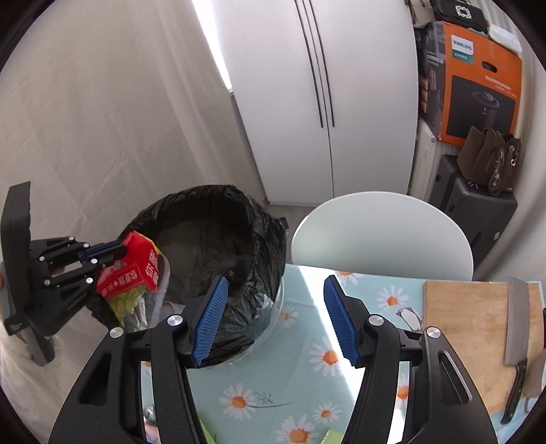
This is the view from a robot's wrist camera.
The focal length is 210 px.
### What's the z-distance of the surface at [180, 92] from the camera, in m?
0.686

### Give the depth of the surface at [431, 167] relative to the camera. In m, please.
0.765

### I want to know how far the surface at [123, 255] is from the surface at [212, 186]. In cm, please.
15.4

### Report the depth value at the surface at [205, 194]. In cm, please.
29.6

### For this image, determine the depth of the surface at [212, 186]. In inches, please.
11.3

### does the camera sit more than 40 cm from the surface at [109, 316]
No

